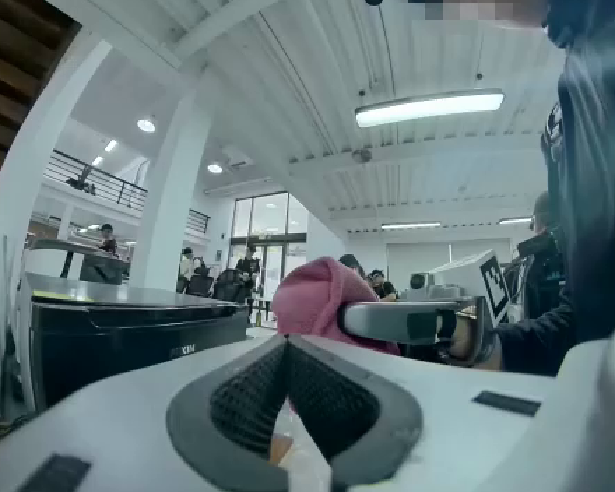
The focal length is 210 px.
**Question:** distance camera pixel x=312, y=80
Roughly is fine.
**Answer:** Roughly 5 ft

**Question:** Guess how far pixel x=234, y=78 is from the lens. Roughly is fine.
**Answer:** Roughly 5 ft

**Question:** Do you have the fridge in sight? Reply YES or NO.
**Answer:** NO

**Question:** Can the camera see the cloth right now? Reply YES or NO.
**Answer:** YES

